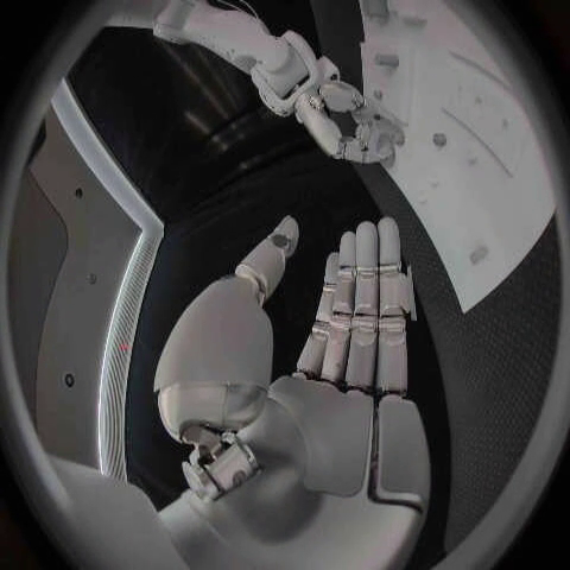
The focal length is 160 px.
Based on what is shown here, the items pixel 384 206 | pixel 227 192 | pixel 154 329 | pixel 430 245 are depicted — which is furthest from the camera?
pixel 227 192

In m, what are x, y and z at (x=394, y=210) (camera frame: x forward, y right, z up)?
(0.315, 0.249, 0.138)

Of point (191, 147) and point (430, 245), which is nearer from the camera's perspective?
point (430, 245)

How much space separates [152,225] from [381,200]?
6.746 ft

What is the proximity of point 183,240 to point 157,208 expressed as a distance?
2.028 feet

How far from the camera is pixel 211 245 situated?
1.138m

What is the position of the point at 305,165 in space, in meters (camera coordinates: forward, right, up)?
(1.224, 0.148, 0.804)

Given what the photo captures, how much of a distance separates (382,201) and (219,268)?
95.2cm

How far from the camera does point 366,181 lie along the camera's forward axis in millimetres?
428

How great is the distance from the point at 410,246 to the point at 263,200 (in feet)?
3.606

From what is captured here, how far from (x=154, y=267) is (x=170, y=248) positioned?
0.233m

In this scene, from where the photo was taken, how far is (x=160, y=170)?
3.703ft

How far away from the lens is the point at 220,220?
125.0 centimetres

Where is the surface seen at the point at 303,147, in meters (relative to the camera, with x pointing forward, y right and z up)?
(1.305, 0.142, 1.024)

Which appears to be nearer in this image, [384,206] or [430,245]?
[430,245]

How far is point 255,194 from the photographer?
1250 millimetres

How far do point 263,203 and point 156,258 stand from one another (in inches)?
49.69

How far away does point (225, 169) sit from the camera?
1339 millimetres

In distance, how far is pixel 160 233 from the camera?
149.2 centimetres

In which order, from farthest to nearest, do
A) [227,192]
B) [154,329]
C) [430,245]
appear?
1. [227,192]
2. [154,329]
3. [430,245]

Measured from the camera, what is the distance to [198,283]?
100.9 centimetres

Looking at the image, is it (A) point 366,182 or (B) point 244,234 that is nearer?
(A) point 366,182

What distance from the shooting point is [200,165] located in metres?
1.246
